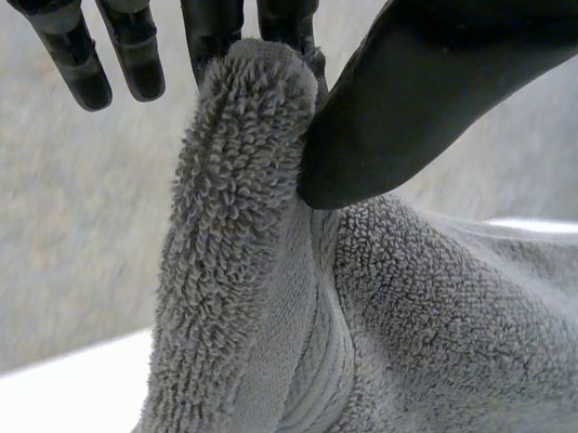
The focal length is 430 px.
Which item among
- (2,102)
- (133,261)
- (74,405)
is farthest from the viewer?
(133,261)

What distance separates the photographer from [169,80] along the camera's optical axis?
2.144ft

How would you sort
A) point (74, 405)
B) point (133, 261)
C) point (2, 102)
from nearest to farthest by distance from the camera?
1. point (74, 405)
2. point (2, 102)
3. point (133, 261)

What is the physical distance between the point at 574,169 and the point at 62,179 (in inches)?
49.79

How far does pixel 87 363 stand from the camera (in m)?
0.57

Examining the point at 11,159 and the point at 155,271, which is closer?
the point at 11,159

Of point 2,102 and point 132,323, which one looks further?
point 132,323

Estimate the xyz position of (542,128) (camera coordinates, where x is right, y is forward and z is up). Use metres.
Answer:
(0.652, 1.111, 0.227)

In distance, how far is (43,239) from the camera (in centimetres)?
58.3

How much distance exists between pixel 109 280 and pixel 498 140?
914 millimetres

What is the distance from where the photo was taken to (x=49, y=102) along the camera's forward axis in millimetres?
575

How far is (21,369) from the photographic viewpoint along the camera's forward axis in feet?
1.89

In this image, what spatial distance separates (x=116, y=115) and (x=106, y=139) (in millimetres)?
39

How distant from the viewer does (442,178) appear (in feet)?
3.12

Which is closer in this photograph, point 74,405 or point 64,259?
point 74,405

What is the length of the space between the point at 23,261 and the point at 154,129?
0.27m

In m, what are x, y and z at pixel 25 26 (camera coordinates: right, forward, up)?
(-0.355, 0.555, 0.256)

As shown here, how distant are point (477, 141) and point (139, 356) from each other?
0.85 meters

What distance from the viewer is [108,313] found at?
63.1 centimetres

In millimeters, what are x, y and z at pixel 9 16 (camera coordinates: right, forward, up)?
(-371, 546, 265)

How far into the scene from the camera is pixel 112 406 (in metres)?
0.45

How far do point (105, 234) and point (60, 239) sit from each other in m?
0.06

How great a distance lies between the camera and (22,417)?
0.46 meters
